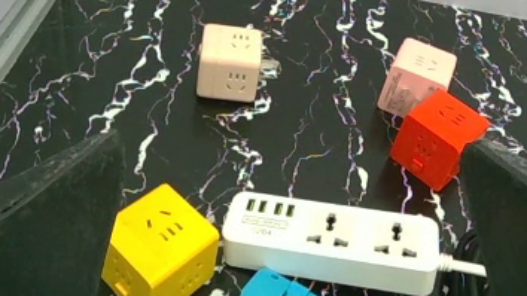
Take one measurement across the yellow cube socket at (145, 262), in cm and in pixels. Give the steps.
Physical size ≈ 7.5 cm
Endpoints: (115, 291), (199, 213)
Size in the image = √((199 − 115)² + (291 − 213)²) = 115 px
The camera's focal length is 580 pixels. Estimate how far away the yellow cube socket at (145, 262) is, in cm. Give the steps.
Depth = focal length × physical size ÷ size in the image = 580 × 7.5 ÷ 115 = 37.8 cm
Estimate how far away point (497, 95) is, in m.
0.671
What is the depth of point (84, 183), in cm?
12.0
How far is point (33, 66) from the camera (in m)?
0.564
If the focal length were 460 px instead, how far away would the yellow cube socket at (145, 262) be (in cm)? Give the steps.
Depth = focal length × physical size ÷ size in the image = 460 × 7.5 ÷ 115 = 30.0 cm
